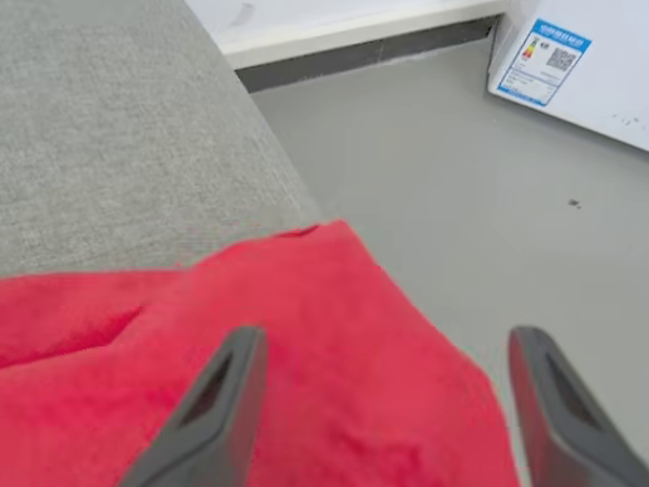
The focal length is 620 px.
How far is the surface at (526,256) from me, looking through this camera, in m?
0.760 meters
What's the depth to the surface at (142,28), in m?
0.277 meters
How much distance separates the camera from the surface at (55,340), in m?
0.164 meters
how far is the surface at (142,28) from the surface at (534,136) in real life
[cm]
77.8 centimeters
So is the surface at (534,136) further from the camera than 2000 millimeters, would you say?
No
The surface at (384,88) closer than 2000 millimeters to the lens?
Yes
